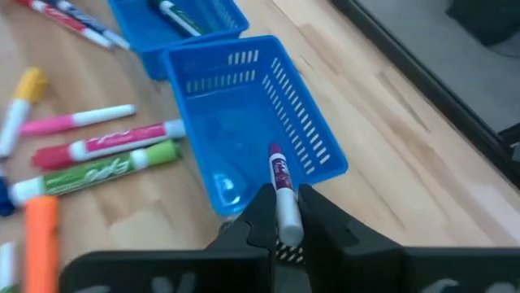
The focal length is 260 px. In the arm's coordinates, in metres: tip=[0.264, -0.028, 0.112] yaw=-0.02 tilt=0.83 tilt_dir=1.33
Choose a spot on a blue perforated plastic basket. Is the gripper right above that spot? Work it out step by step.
Blue perforated plastic basket: at (313, 159)
Spot straight below the gripper: (238, 235)
Gap right in the picture ≈ 0.065 m
Gap up in the picture ≈ 0.068 m
Picture right, in the arm's axes = (cos(yaw), sin(yaw)) = (cos(-0.02), sin(-0.02)) = (1.000, -0.020)
Picture up, in the arm's axes = (-sin(yaw), cos(yaw)) = (0.020, 1.000)
Move = gap right × picture right + gap up × picture up = 0.065 × (1.000, -0.020) + 0.068 × (0.020, 1.000) = (0.066, 0.067) m
New position = tip + move = (0.264, -0.028) + (0.066, 0.067) = (0.330, 0.039) m
Distance to move = √(0.066² + 0.067²) = 0.094 m
Lined up (within 0.02 m)? 0.094 ≥ 0.02, so no
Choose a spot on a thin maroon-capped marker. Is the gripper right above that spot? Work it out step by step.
Thin maroon-capped marker: at (279, 190)
Spot straight below the gripper: (238, 235)
Gap right in the picture ≈ -0.005 m, ignoring height (the point only appears right of the landing spot because of the viewpoint)
Gap up in the picture ≈ -0.001 m
Picture right, in the arm's axes = (cos(yaw), sin(yaw)) = (cos(-0.02), sin(-0.02)) = (1.000, -0.020)
Picture up, in the arm's axes = (-sin(yaw), cos(yaw)) = (0.020, 1.000)
Move = gap right × picture right + gap up × picture up = -0.005 × (1.000, -0.020) + (-0.001) × (0.020, 1.000) = (-0.005, -0.001) m
New position = tip + move = (0.264, -0.028) + (-0.005, -0.001) = (0.259, -0.029) m
Distance to move = √((-0.005)² + (-0.001)²) = 0.005 m
Lined up (within 0.02 m)? 0.005 < 0.02, so yes
